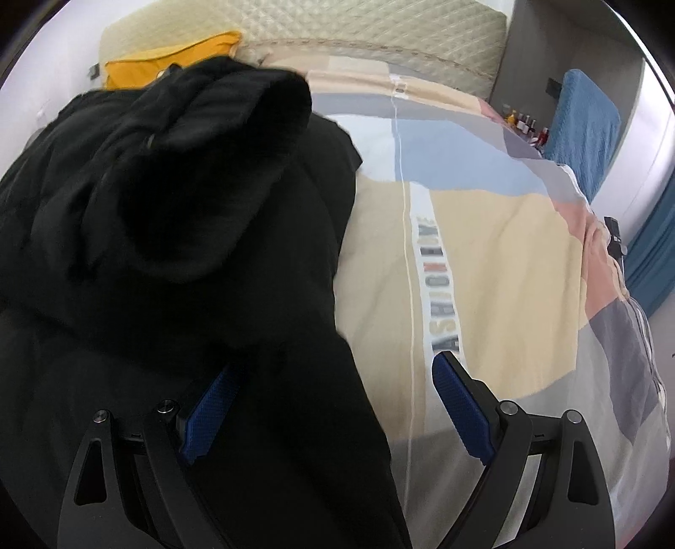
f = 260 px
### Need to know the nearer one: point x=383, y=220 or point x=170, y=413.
point x=170, y=413

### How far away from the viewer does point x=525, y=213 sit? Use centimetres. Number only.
24.6

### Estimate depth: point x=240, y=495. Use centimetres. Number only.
6.8

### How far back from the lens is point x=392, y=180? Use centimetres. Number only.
25.7

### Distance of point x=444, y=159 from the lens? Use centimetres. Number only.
29.0

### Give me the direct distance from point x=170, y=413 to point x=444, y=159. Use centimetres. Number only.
36.0

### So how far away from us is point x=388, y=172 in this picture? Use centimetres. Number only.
26.3

